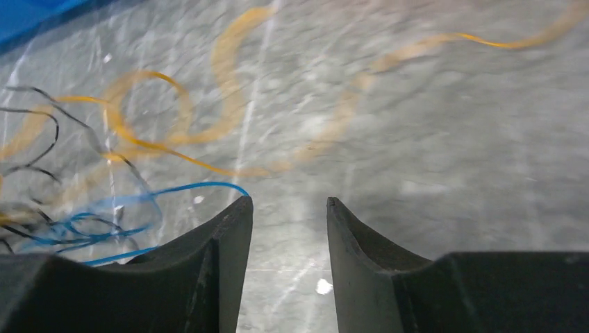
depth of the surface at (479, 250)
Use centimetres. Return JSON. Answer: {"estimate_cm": 16.0}
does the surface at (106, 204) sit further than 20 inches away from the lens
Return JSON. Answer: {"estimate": false}
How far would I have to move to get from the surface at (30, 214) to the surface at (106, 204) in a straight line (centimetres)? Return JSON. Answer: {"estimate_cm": 10.1}
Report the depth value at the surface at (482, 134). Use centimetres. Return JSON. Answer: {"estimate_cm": 15.8}
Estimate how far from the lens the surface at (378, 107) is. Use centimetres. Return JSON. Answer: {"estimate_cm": 17.6}
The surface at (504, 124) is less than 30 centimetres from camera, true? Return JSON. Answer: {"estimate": true}
